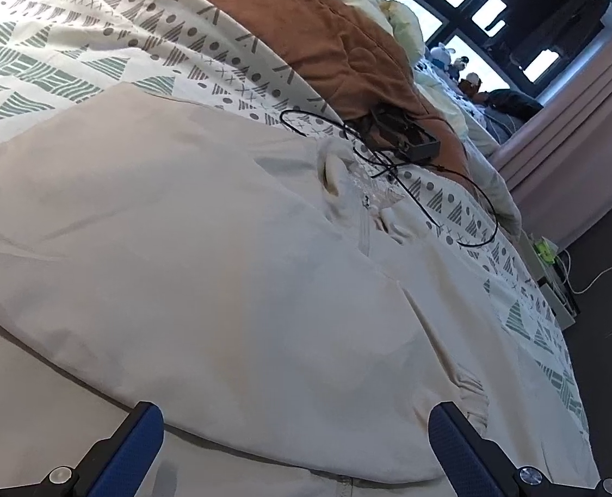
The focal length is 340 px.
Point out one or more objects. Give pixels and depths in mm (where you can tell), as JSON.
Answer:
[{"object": "gathered cuff", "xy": [474, 388], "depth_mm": 250}, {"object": "brown blanket", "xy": [291, 13]}, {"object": "large cream zip-front jacket", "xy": [193, 279], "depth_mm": 195}, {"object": "looping black cable", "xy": [391, 170]}]

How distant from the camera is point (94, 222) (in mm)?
181

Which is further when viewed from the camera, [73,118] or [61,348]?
[73,118]

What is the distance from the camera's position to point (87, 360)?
0.125 meters

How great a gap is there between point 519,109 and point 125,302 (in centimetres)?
199.8

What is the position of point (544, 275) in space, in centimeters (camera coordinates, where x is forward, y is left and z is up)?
(122.9, -107.0, -7.2)

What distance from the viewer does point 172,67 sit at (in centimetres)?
41.5

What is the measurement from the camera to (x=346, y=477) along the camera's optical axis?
6.13 inches

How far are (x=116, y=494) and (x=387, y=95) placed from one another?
683mm

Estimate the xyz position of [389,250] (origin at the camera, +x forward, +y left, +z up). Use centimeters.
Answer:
(36.5, -9.2, -0.1)

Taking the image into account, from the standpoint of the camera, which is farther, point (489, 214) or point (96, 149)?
point (489, 214)

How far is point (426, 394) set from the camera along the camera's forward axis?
0.754ft

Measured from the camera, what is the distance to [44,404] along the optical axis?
3.93 inches

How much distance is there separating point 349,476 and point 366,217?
0.957 ft

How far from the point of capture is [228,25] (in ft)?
1.440

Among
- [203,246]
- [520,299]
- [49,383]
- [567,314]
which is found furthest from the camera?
[567,314]

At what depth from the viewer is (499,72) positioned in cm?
188.5

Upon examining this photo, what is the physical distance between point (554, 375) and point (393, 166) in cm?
48.5
